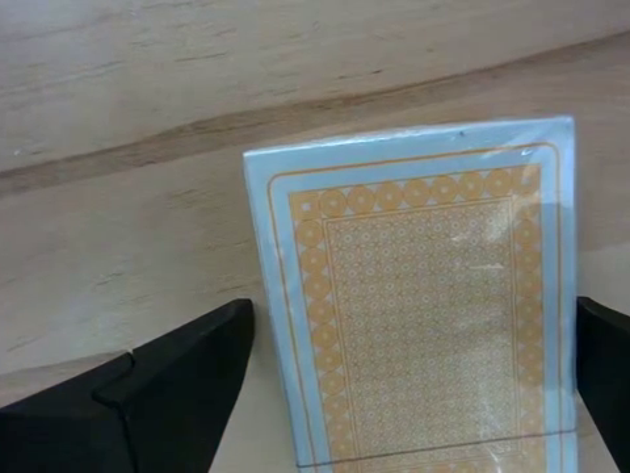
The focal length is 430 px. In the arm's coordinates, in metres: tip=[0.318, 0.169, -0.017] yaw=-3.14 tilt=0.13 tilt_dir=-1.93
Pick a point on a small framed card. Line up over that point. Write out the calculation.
Small framed card: at (414, 218)
Spot straight below the gripper: (406, 314)
Gap right in the picture ≈ -0.001 m
Gap up in the picture ≈ 0.028 m
Picture right, in the arm's axes = (cos(yaw), sin(yaw)) = (cos(-3.14), sin(-3.14)) = (-1.000, -0.002)
Picture up, in the arm's axes = (-sin(yaw), cos(yaw)) = (0.002, -1.000)
Move = gap right * picture right + gap up * picture up = -0.001 * (-1.000, -0.002) + 0.028 * (0.002, -1.000) = (0.001, -0.028) m
Target = tip + move = (0.318, 0.169) + (0.001, -0.028) = (0.319, 0.141) m
Distance to move = sqrt(0.001^2 + (-0.028)^2) = 0.028 m
Lined up to begin with (within 0.02 m)? 0.028 >= 0.02, so no
